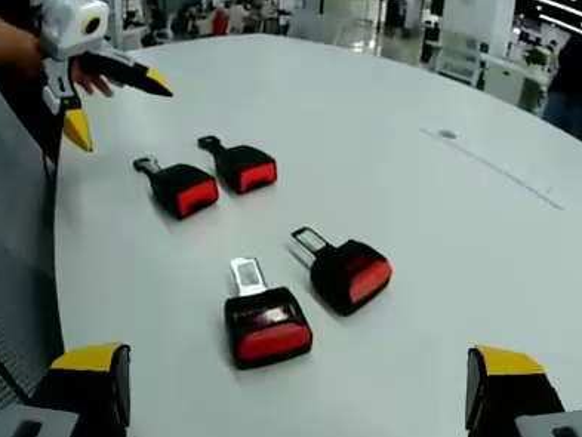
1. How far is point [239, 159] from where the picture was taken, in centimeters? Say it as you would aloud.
thirty-four centimetres
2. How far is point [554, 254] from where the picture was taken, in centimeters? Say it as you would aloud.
twenty-seven centimetres
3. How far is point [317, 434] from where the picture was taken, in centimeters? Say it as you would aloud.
fifteen centimetres
